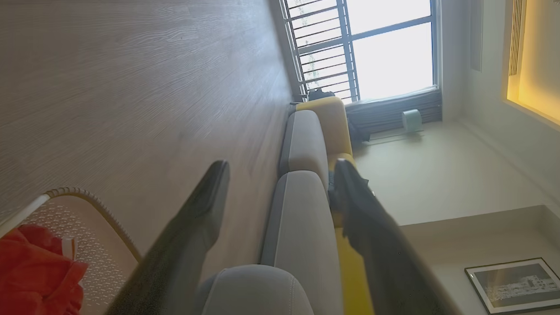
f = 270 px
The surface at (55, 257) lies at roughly 0.42 m from the camera.
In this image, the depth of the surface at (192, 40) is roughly 1.11 m.
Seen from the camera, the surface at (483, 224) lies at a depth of 2.15 m.
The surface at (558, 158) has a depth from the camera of 2.05 m.
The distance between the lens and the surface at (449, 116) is 3.24 m.
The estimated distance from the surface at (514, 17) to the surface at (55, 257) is 3.26 m.
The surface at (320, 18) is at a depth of 3.23 m.
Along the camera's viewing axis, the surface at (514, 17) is 2.14 m out.
